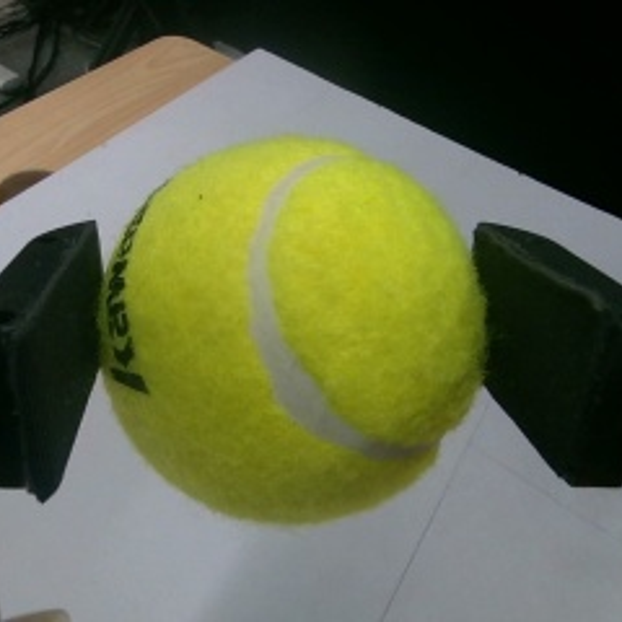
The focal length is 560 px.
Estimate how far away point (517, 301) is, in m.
0.094
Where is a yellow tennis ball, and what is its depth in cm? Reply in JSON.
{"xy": [296, 333], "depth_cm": 8.2}
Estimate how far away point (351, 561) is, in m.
0.241
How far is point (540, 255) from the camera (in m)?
0.093
